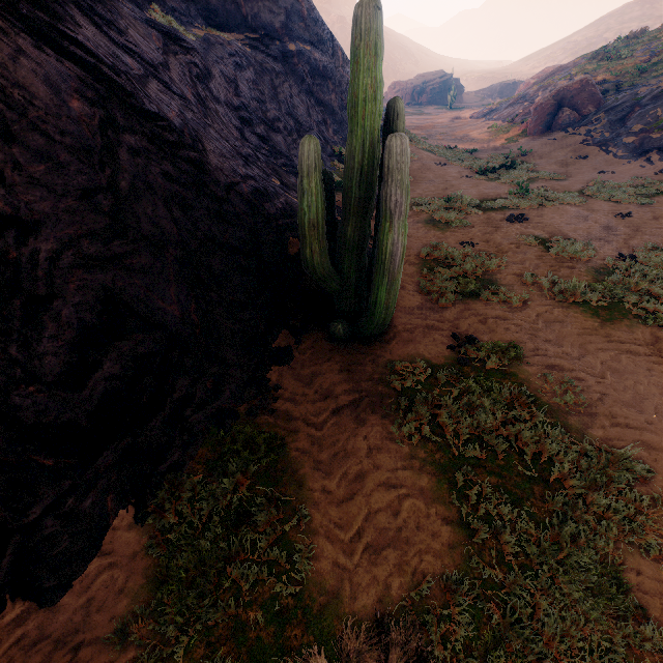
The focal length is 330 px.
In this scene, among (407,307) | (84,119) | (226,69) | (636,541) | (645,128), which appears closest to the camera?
(636,541)

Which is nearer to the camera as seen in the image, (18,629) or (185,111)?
(18,629)

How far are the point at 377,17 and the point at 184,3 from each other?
15274 mm

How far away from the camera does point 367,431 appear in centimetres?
400

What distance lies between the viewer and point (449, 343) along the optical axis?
5.54m

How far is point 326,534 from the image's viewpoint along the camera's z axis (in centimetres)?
310

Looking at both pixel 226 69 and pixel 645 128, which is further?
pixel 645 128

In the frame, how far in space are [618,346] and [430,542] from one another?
15.6 ft

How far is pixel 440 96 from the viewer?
6166 centimetres

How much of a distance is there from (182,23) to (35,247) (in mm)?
14412

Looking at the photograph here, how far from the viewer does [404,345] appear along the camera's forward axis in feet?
17.9

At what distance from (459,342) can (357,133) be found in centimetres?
354

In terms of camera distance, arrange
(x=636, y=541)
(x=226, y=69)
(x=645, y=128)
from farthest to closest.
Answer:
(x=645, y=128)
(x=226, y=69)
(x=636, y=541)

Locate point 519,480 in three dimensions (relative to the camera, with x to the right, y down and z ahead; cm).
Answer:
(206, 163, 363)

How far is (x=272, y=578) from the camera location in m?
2.77

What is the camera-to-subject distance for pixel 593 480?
137 inches

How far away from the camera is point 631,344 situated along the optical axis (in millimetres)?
5453

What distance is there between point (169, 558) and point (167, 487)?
614 mm

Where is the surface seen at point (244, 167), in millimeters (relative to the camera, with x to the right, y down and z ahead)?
(-1839, -3490, 7047)

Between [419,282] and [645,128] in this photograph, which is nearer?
[419,282]

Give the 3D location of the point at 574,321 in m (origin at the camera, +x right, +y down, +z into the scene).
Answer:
(4.39, -0.18, 5.99)

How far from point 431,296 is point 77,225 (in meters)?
5.74

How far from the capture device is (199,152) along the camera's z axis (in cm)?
551
